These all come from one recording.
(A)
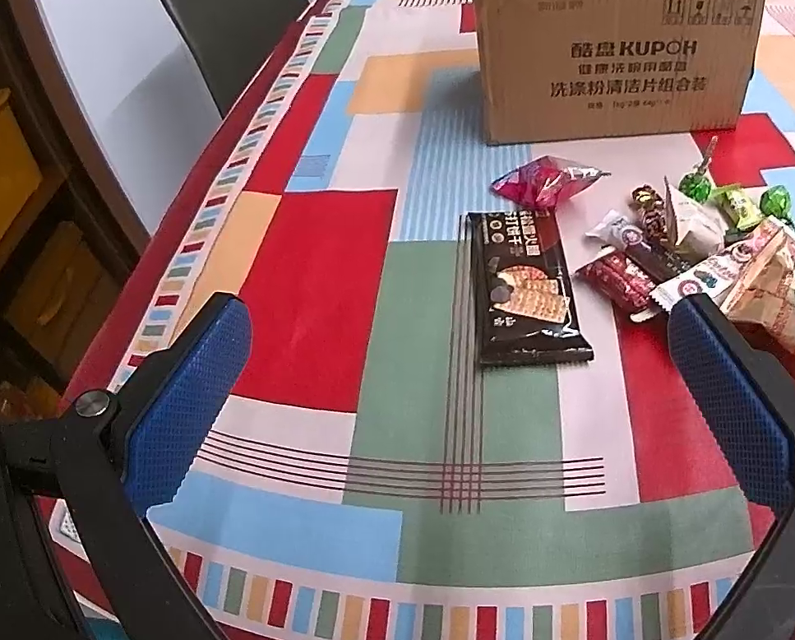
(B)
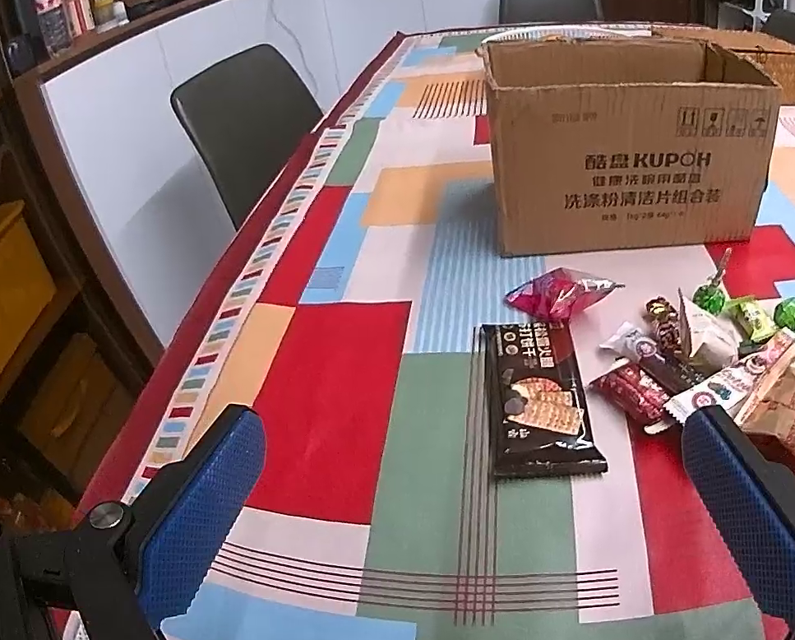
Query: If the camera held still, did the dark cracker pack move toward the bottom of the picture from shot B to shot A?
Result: No
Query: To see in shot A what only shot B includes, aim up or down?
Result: Up
